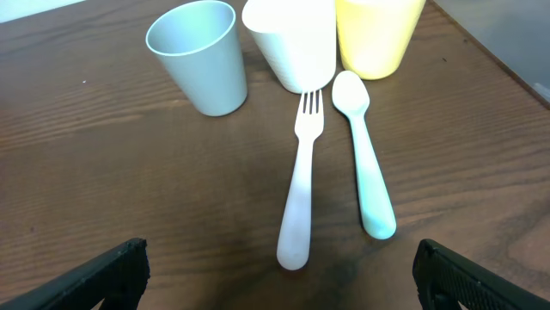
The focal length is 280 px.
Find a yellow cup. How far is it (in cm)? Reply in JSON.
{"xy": [375, 21], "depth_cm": 21.7}
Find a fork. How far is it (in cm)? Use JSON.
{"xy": [295, 235], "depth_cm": 19.2}
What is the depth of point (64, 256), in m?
0.220
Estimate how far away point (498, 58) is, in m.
0.267
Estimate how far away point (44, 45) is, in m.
0.430
